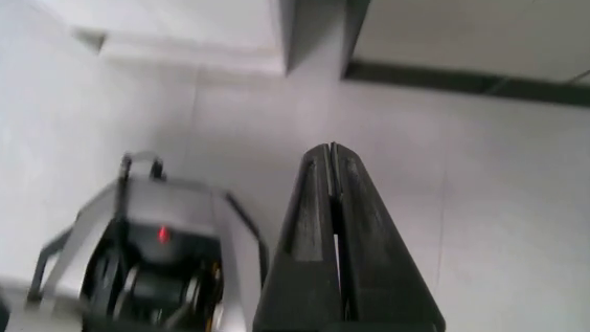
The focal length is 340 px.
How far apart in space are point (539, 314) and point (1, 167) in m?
1.699

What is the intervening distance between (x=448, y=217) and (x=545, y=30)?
0.556 m

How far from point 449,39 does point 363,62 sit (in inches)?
9.47

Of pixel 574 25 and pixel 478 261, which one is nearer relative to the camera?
pixel 574 25

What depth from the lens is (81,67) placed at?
3.445 feet

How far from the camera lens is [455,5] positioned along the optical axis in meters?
0.667

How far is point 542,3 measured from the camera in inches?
25.39

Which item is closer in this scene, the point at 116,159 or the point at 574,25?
the point at 574,25

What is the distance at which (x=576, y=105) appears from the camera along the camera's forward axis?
1.057 meters

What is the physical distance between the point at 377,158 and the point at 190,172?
1.863 feet

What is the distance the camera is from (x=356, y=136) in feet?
3.461

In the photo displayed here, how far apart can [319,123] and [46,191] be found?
2.742ft

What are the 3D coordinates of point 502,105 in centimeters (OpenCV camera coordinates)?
(65.4, -19.1, 105.9)

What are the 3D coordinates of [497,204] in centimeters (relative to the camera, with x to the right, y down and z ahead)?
(63.5, 12.2, 104.9)

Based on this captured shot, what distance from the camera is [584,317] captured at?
1.034 m

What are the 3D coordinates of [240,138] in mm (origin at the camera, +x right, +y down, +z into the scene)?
(-167, -82, 1049)

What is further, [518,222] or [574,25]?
[518,222]

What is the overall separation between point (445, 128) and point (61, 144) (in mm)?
1164

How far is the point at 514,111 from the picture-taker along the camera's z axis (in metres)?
1.059

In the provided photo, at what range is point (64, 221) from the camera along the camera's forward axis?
3.353 feet

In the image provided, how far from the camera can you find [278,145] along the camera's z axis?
1.049m
